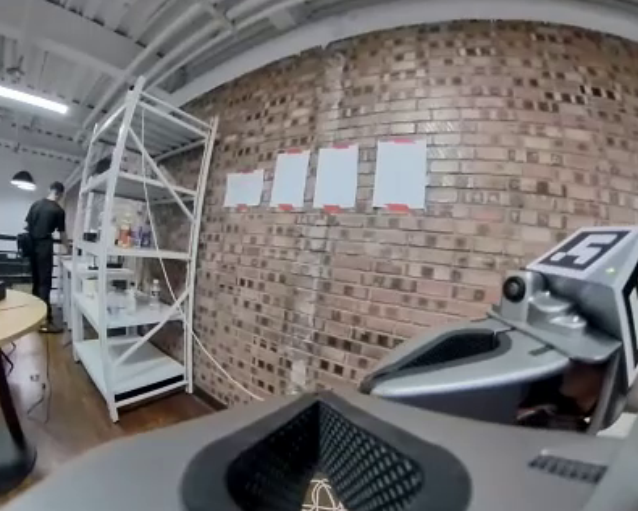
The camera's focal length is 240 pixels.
**So which is further, point column 391, row 88 or point column 210, row 193?**
point column 210, row 193

**Work out which of point column 415, row 94 and point column 189, row 272 is closer to the camera.**
point column 415, row 94

**What is the depth value of point column 281, row 277? Give it in meters. No need to be exact.**
1.2 meters

**How far does point column 278, row 139 lie from the point of view of this shot? Give it in meters. No need to be exact.**
1.3 meters

**Point column 176, row 290 is how far from the camera? Give it in meters. No need to be exact.**
1.7 meters

**distance point column 281, row 277 and point column 278, row 139
Give it in meters. No need to be exact.**
0.8 meters

